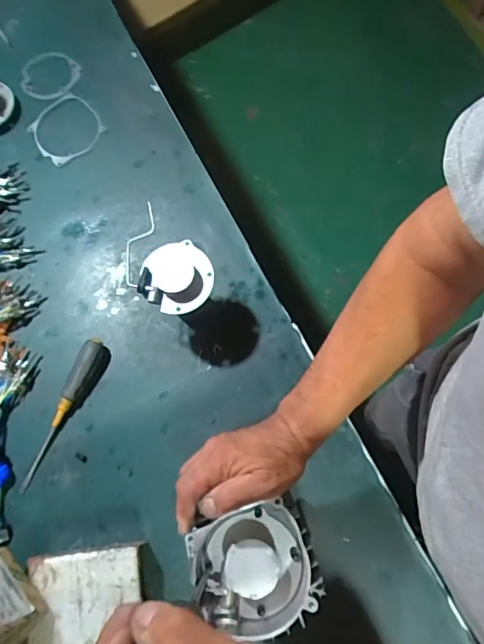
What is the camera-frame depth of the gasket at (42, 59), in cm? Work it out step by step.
Opposite edges: (21, 75), (81, 75)
Real size parallel to the image plane ≈ 10.6 cm
Apparent size = 81 - 21 = 60 px
Focal length ≈ 480 px
Distance = focal length · real size / apparent size = 480 · 10.6 / 60 = 84.8 cm
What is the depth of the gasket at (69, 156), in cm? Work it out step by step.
Opposite edges: (37, 148), (96, 112)
Real size parallel to the image plane ≈ 12.0 cm
Apparent size = √((96 - 37)² + (148 - 112)²) = 69 px
Distance = focal length · real size / apparent size = 480 · 12.0 / 69 = 83.5 cm
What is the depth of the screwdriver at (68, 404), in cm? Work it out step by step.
Opposite edges: (100, 341), (24, 492)
Real size parallel to the image plane ≈ 24.0 cm
Apparent size = √((100 - 24)² + (492 - 341)²) = 169 px
Distance = focal length · real size / apparent size = 480 · 24.0 / 169 = 68.2 cm
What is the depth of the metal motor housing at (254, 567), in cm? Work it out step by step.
Opposite edges: (232, 511), (274, 639)
Real size parallel to the image plane ≈ 13.0 cm
Apparent size = √((274 - 232)² + (639 - 511)²) = 135 px
Distance = focal length · real size / apparent size = 480 · 13.0 / 135 = 46.2 cm
